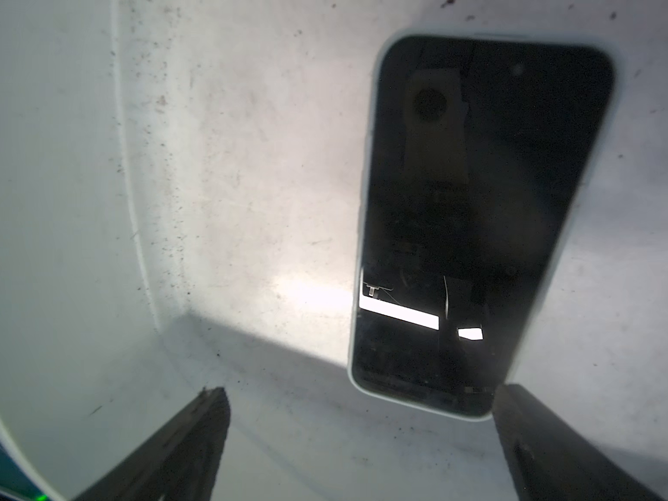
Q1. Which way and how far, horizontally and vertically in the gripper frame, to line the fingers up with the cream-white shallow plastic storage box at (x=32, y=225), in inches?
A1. 5 inches to the left; 2 inches up

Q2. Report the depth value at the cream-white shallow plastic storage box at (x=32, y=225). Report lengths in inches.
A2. Around 4 inches

